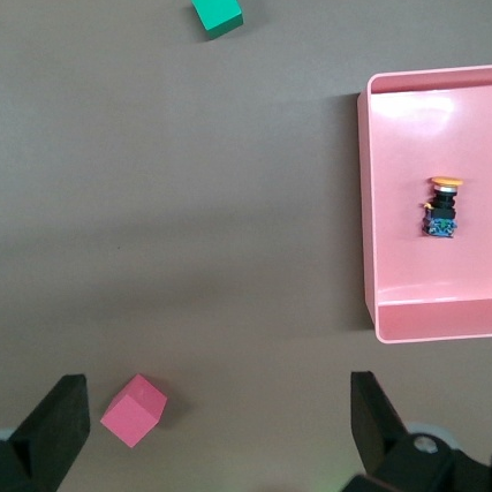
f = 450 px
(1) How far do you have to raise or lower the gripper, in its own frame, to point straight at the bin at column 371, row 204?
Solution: 1.3 inches up.
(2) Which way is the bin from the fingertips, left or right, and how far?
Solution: My estimate is 6.2 inches right.
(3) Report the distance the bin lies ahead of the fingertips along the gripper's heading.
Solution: About 14.3 inches, forward only.
